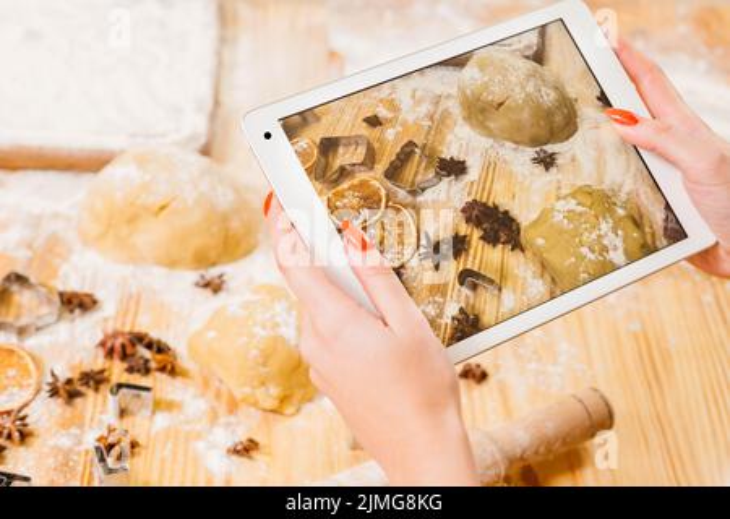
i wonder if the tablet screen is wider than 40 centimeters -> No.
Pick the farther one: the dough ball at (169, 211) or the tablet screen. -> The dough ball.
how long is the dough ball at (169, 211) actually, not in the image -> 13.2 centimeters.
